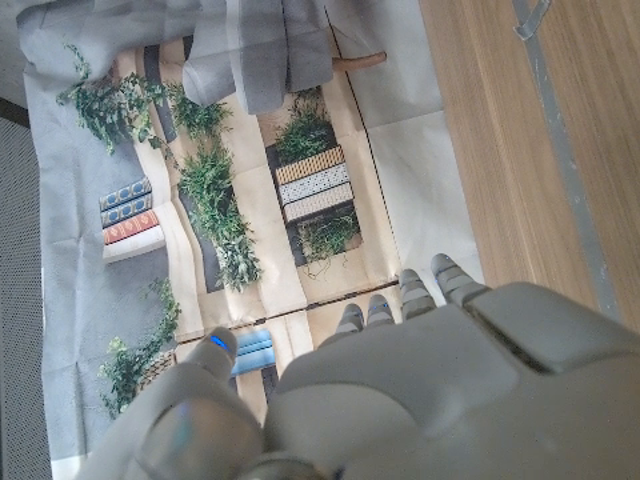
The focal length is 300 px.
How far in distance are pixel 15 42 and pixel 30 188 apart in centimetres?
50.1

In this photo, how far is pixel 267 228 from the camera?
0.541 metres

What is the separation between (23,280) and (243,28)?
4.215 feet

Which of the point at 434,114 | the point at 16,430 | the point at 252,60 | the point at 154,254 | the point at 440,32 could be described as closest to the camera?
the point at 440,32

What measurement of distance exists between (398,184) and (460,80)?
161 mm

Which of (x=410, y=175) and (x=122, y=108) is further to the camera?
(x=122, y=108)

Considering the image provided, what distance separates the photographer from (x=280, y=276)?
1.777 ft

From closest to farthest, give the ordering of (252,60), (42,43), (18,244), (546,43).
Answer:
(546,43) < (252,60) < (42,43) < (18,244)

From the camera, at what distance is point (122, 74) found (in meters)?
0.610

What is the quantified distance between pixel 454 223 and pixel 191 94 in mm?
526

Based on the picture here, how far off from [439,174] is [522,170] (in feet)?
0.716

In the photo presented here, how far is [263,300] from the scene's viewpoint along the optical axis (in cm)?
55.8

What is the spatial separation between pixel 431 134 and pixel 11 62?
61.73 inches

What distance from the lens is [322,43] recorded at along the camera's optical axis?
58.7 centimetres

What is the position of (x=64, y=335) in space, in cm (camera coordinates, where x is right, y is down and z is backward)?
(-50.4, 17.4, -59.0)

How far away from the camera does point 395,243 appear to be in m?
0.506

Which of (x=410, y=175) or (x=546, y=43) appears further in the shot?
(x=410, y=175)

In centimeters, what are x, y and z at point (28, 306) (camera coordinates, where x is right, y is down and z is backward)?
(-114.5, 24.0, -118.1)

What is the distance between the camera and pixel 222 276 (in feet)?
1.907

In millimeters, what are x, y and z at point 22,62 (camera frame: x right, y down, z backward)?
(-1128, -619, -1162)

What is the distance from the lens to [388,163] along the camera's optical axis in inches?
20.12

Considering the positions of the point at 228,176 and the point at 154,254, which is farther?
the point at 154,254

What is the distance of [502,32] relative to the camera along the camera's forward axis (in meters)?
0.279
